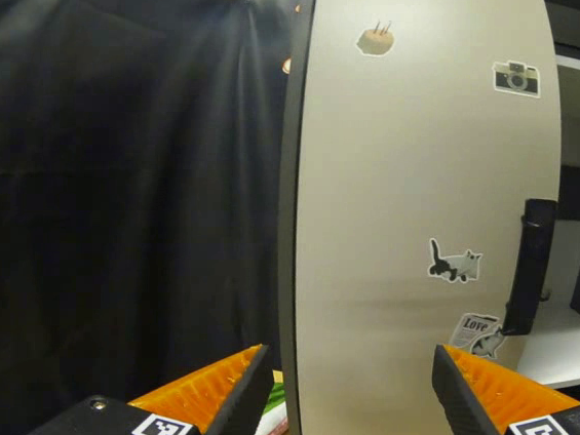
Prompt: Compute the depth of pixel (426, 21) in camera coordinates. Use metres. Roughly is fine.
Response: 0.23 metres

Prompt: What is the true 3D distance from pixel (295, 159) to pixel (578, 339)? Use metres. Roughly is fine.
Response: 0.55 metres

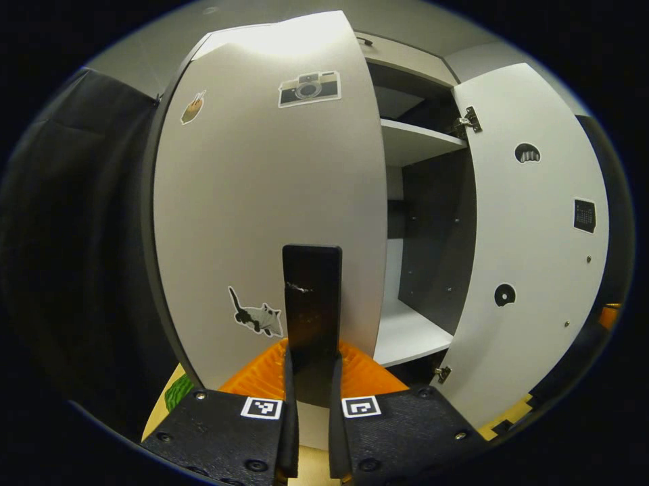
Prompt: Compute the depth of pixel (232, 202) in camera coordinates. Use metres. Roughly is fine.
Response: 0.14 metres

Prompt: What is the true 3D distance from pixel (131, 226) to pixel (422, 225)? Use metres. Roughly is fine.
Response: 0.83 metres

